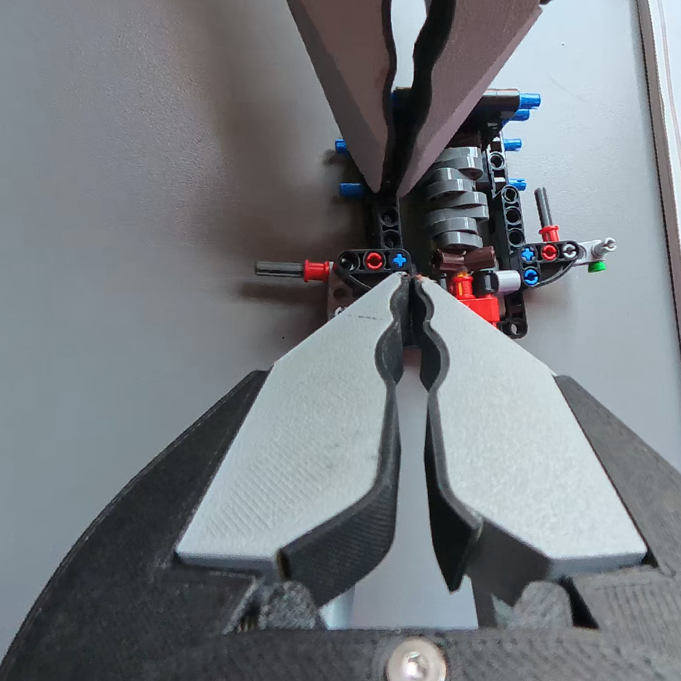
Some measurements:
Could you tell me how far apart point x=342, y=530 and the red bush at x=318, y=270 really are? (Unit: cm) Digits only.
10.6
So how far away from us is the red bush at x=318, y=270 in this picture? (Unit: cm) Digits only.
16.3
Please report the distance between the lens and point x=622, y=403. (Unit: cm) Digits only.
19.3
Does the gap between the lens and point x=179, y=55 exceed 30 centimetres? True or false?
false
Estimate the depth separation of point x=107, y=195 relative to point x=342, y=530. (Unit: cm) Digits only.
10.3
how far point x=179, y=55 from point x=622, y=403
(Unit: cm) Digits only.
21.3
